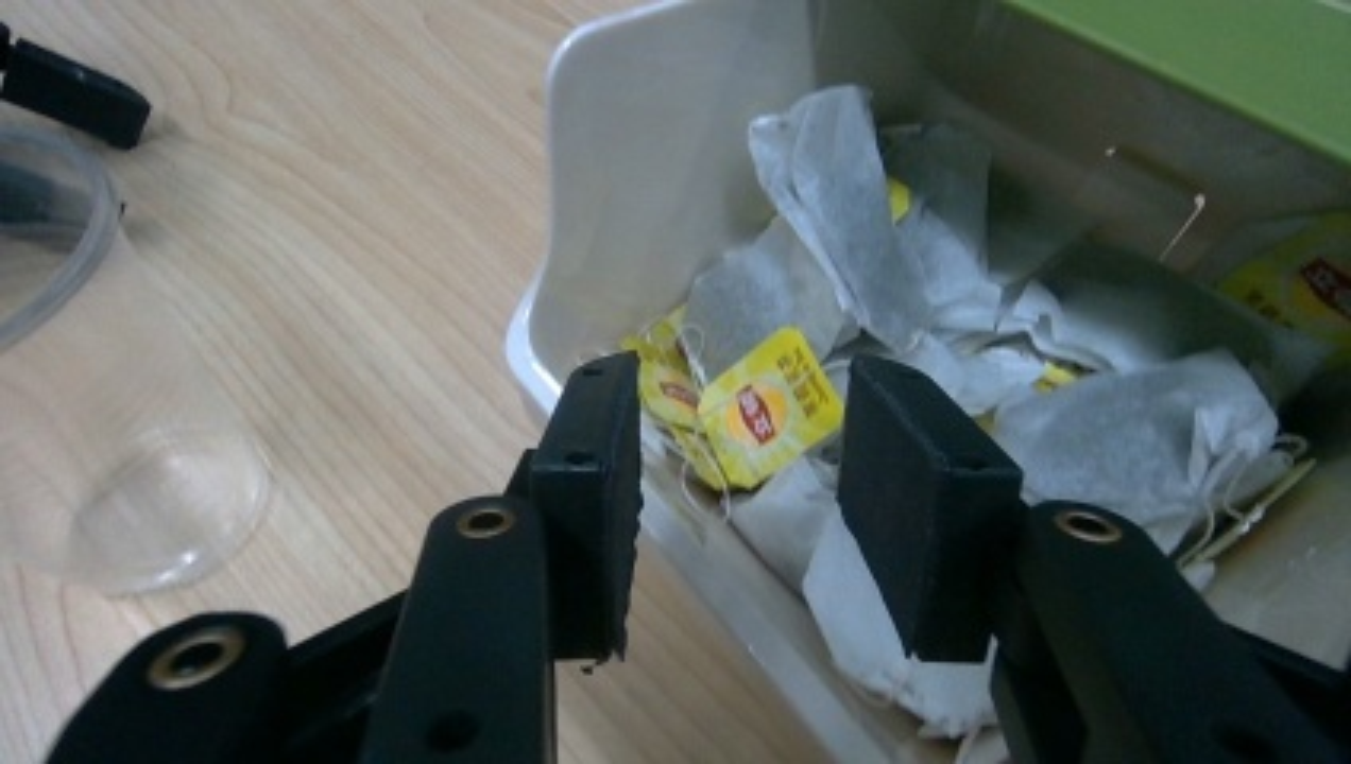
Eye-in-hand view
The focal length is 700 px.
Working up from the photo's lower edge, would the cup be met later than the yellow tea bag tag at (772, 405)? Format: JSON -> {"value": "no"}
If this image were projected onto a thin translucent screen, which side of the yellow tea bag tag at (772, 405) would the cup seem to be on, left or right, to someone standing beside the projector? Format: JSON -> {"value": "left"}
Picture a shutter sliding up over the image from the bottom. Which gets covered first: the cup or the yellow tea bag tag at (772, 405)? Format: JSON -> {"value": "the cup"}
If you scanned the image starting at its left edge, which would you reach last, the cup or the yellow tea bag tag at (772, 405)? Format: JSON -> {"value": "the yellow tea bag tag"}
